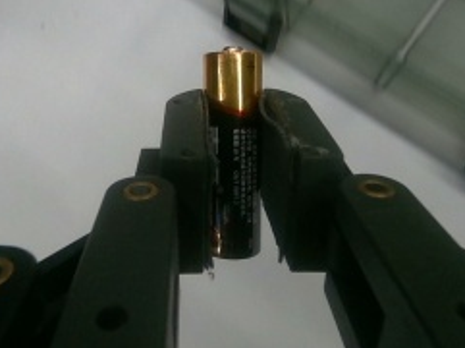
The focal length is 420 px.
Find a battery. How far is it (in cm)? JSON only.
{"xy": [232, 66], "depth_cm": 8.9}
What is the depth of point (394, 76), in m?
0.155
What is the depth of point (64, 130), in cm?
21.2
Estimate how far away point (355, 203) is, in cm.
6.7
